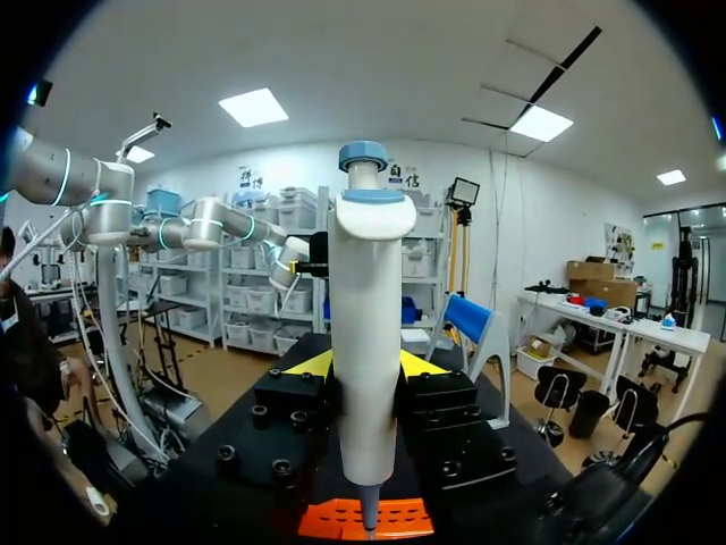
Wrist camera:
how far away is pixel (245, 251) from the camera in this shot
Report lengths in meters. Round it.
2.33
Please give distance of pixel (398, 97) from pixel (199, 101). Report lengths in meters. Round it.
2.01
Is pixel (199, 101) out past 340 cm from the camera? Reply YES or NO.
NO
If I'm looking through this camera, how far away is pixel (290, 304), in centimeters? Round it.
229
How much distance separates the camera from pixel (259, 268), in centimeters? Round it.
234
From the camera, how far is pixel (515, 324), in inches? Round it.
104
